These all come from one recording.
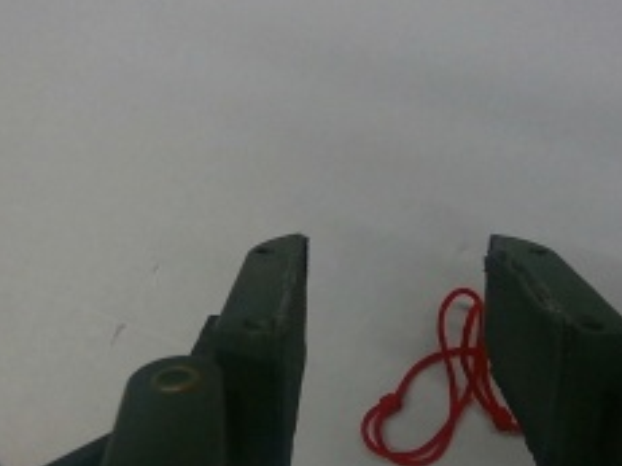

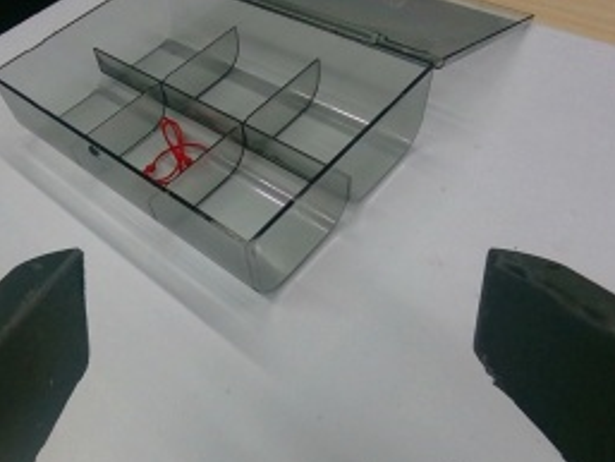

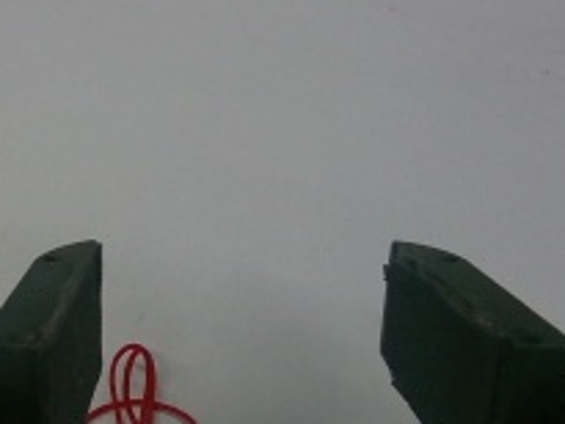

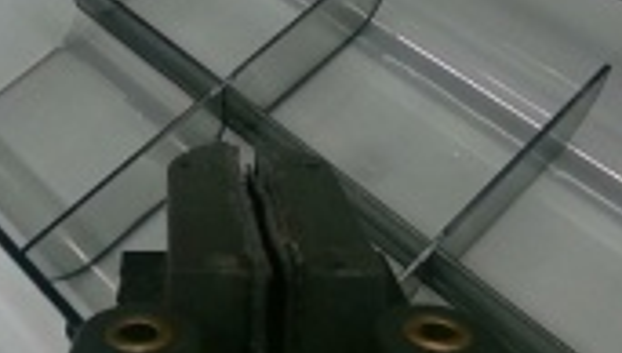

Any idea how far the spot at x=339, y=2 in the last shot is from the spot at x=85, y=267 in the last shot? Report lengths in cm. 8.8
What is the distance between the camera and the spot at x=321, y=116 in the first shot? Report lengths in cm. 15.9
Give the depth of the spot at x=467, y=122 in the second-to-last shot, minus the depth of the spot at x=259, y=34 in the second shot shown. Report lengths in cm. -6.4
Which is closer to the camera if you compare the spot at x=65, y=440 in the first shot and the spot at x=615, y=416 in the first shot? spot at x=615, y=416 in the first shot
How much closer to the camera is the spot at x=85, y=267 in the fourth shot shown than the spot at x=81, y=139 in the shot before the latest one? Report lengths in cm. 2.8
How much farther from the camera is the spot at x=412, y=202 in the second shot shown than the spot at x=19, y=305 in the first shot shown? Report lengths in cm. 8.2
